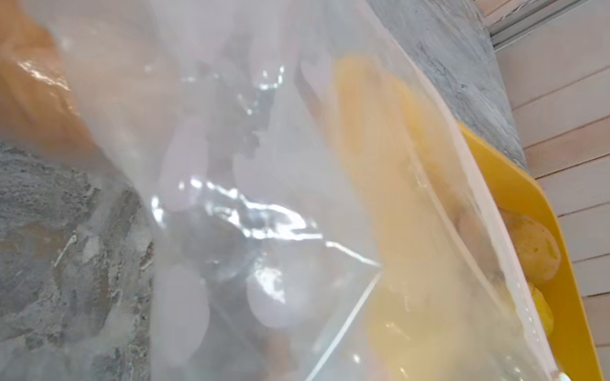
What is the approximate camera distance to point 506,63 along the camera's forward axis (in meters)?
0.83

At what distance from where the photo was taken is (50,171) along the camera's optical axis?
18.9 centimetres

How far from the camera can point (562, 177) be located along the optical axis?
0.74m

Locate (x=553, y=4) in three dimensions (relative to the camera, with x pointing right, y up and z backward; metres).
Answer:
(0.406, 0.288, -0.773)

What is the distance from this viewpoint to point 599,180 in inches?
27.98

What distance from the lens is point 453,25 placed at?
2.119 ft

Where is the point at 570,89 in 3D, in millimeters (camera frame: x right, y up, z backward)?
(421, 152, -755)

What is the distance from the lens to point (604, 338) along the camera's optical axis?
0.68 meters

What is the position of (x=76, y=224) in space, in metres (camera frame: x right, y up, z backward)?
(-0.096, -0.013, -0.191)

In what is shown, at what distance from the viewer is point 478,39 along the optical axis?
2.362 feet

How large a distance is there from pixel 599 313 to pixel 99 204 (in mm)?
719

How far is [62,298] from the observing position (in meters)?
0.18

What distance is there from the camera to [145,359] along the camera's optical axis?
7.72 inches

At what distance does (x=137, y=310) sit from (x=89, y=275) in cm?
2.5
